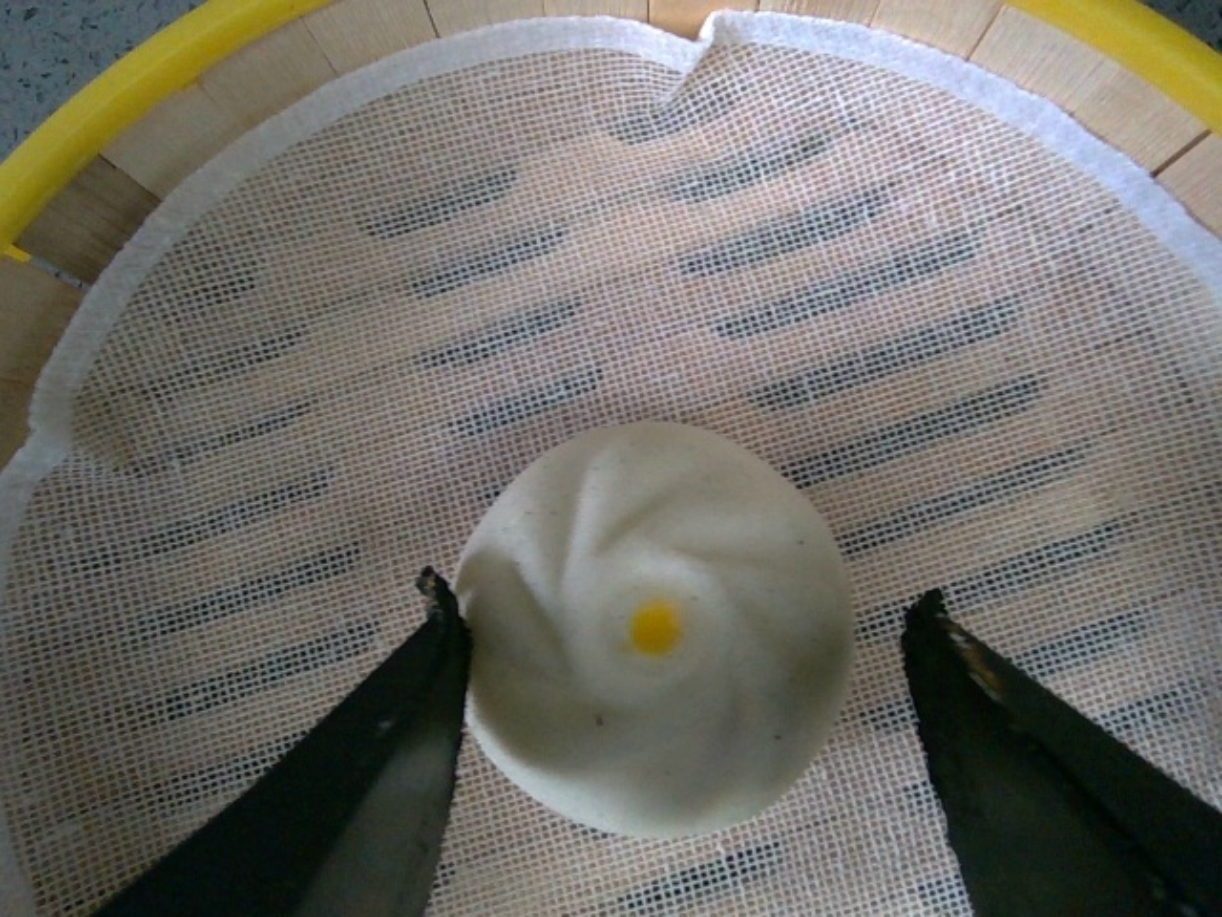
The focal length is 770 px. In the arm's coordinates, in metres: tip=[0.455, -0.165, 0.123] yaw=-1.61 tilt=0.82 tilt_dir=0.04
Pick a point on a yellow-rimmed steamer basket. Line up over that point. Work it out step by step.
Yellow-rimmed steamer basket: pixel (804, 234)
Going straight down, the gripper lands at: (676, 630)
Offset right in the picture ≈ 0.023 m
Offset up in the picture ≈ 0.068 m
Picture right, in the arm's axes = (cos(yaw), sin(yaw)) = (cos(-1.61), sin(-1.61)) = (-0.039, -0.999)
Picture up, in the arm's axes = (-sin(yaw), cos(yaw)) = (0.999, -0.039)
Move = offset right × picture right + offset up × picture up = 0.023 × (-0.039, -0.999) + 0.068 × (0.999, -0.039) = (0.067, -0.026) m
Target = tip + move = (0.455, -0.165) + (0.067, -0.026) = (0.522, -0.191) m
Length of the move = √(0.067² + (-0.026)²) = 0.072 m
Lined up to begin with (within 0.02 m)? 0.072 ≥ 0.02, so no
